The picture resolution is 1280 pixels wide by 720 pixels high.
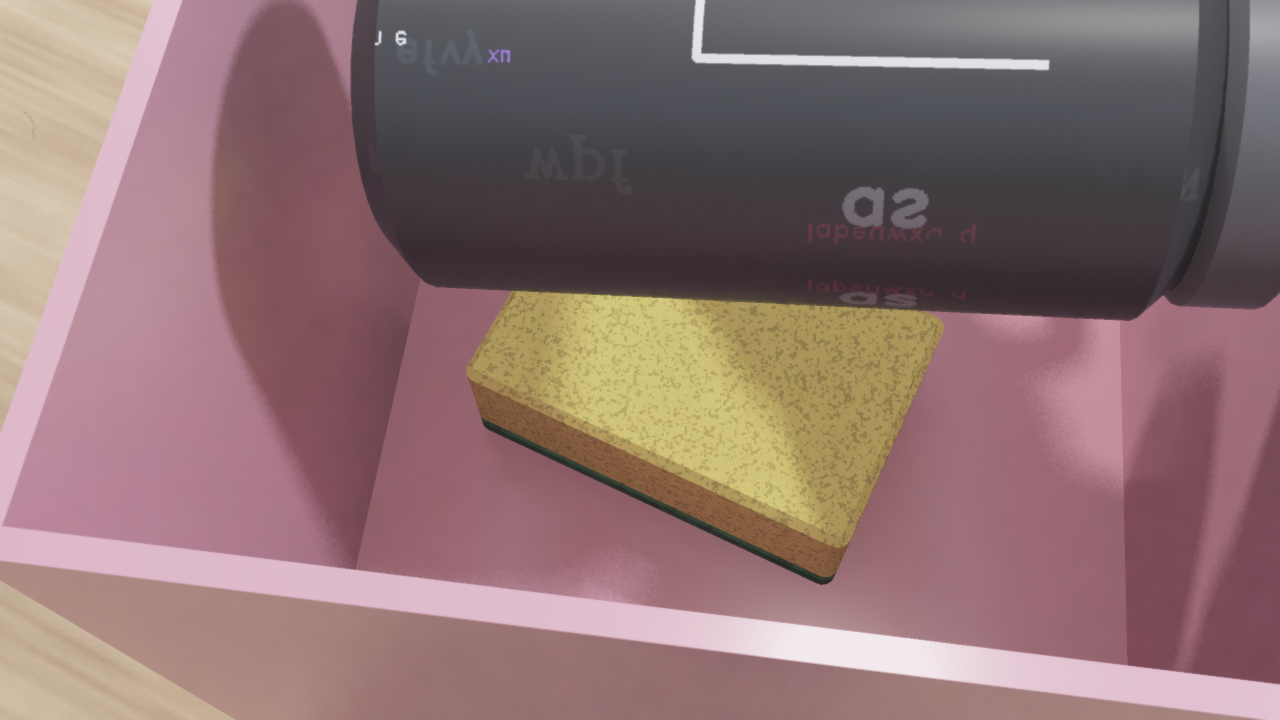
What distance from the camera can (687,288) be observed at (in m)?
0.21

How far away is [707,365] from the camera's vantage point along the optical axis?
31.5 centimetres

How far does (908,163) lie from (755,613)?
17.3cm

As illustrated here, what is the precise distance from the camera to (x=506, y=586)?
1.093 feet

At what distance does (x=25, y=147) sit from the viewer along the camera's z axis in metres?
0.39

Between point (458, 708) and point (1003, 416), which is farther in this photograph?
point (1003, 416)

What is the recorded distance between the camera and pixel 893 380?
313mm

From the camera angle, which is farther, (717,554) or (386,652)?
(717,554)

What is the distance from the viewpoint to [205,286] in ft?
0.73

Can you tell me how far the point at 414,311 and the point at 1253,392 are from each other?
211 mm

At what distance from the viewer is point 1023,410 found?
0.35 m

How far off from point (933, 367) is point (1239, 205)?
17.9 cm

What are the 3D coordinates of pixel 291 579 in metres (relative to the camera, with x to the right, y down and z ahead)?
(-0.043, 0.027, 0.163)

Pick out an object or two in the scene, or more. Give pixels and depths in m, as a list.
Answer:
- sponge [712,407]: 0.311 m

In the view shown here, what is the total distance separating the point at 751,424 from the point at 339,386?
0.10 m

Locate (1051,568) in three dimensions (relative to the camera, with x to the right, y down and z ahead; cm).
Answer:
(10.3, 5.2, 33.3)

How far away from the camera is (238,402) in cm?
24.3

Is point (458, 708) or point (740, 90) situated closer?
point (740, 90)
